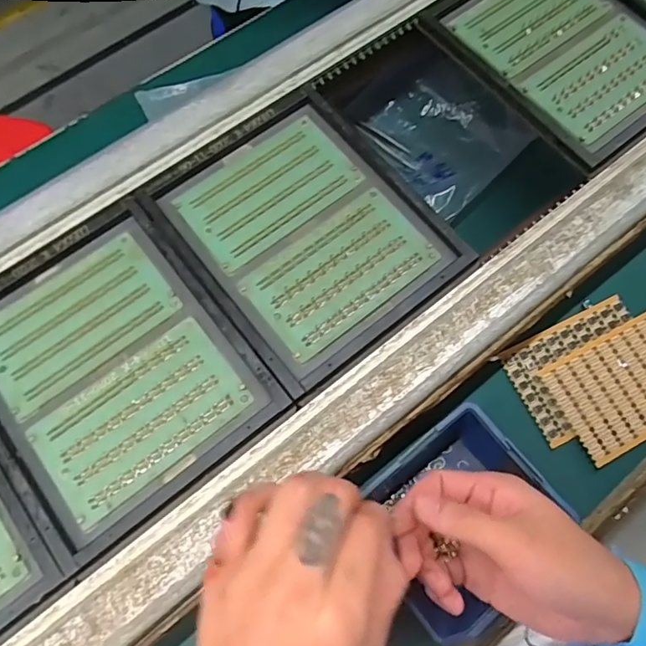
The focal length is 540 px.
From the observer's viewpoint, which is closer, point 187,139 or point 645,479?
point 645,479

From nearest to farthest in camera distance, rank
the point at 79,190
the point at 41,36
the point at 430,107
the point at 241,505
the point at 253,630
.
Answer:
the point at 253,630
the point at 241,505
the point at 79,190
the point at 430,107
the point at 41,36

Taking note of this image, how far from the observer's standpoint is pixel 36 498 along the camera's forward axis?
37.6 centimetres

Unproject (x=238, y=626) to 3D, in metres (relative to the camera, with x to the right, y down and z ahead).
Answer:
(-0.037, 0.134, 0.239)

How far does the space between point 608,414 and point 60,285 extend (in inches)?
17.63

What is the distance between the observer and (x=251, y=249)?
1.419 feet

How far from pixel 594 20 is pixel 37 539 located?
61.2 centimetres

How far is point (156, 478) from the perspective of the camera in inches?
14.99

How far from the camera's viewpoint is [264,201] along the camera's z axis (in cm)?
45.0

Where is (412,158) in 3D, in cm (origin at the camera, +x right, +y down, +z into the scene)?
(9.6, -17.6, 56.7)

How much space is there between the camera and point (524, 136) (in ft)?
1.737

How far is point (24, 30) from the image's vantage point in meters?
1.395

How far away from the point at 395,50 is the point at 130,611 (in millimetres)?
568

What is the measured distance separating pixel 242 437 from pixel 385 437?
0.329ft

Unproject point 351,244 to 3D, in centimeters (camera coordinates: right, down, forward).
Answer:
(2.4, -6.2, 42.6)

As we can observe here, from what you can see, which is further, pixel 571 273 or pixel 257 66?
pixel 257 66

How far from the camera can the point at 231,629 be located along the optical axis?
0.789 feet

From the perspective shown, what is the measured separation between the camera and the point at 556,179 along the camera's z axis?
1.825ft

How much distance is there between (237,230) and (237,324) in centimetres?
8.4

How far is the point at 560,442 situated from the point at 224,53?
1.841ft

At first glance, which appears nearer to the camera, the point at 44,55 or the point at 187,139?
the point at 187,139

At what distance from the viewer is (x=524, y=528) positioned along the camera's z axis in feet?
0.918

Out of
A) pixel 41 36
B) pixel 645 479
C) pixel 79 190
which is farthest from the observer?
pixel 41 36
